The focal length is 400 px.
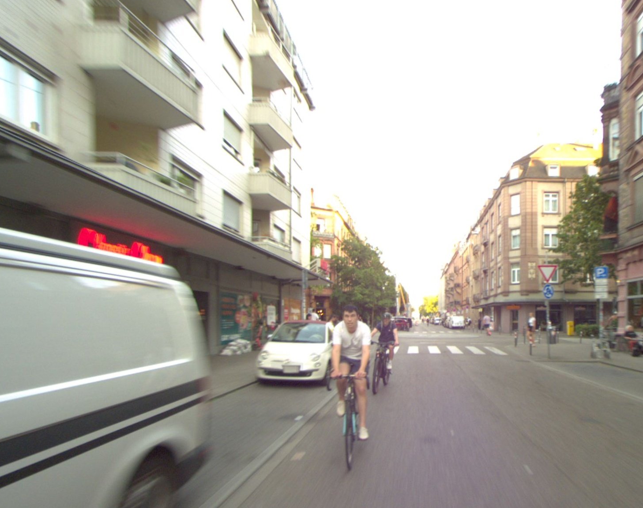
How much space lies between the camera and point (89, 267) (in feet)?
33.0

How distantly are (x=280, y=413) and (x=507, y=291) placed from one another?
36.6 meters

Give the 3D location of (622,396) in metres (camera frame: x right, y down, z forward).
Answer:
(6.46, 2.99, 7.06)

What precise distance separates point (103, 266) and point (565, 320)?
37867 mm

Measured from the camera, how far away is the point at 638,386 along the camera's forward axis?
790 centimetres

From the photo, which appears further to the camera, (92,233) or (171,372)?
(92,233)

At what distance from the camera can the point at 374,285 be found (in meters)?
47.5

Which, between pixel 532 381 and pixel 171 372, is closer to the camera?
pixel 171 372

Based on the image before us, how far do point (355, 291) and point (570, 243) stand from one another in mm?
29144

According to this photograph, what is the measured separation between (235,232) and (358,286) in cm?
3083

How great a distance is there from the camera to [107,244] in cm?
1062

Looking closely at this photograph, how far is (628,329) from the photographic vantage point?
43.9 feet

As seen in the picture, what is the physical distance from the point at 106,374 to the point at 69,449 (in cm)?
48

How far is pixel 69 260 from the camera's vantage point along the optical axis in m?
9.66

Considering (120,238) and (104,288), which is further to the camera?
(120,238)

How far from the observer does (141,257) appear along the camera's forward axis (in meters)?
11.7

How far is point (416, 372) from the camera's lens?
37.6 feet

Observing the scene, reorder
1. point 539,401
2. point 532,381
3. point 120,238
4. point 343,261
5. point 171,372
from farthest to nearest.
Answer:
point 343,261, point 120,238, point 532,381, point 539,401, point 171,372

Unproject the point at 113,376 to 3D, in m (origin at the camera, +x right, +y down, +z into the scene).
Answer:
(-1.20, 0.76, 2.71)

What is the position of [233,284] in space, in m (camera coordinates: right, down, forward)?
(-3.10, 1.26, 16.71)

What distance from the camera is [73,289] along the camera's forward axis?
270 cm

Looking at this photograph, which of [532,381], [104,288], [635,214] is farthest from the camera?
[635,214]

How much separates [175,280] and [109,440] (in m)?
11.1
